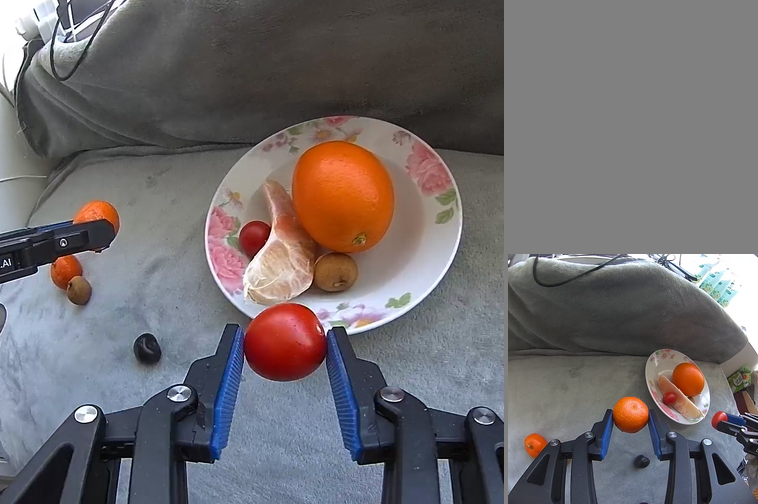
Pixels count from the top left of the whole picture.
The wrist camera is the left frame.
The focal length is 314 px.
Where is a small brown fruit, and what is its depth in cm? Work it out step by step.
Location: (334, 270)
Edges: (314, 270), (358, 275)
Apparent size = √((358 - 314)² + (275 - 270)²) = 44 px
Real size ≈ 2.7 cm
Distance = focal length · real size / apparent size = 314 · 2.7 / 44 = 19.3 cm
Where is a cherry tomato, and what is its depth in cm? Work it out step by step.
Location: (253, 236)
Edges: (241, 250), (265, 222)
Apparent size = √((265 - 241)² + (250 - 222)²) = 37 px
Real size ≈ 2.5 cm
Distance = focal length · real size / apparent size = 314 · 2.5 / 37 = 21.2 cm
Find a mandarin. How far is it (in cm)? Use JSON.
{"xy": [97, 214], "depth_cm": 18.7}
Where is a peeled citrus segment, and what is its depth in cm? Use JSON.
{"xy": [283, 259], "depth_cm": 17.8}
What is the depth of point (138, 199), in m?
0.322
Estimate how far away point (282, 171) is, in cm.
25.1
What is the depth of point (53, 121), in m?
0.342
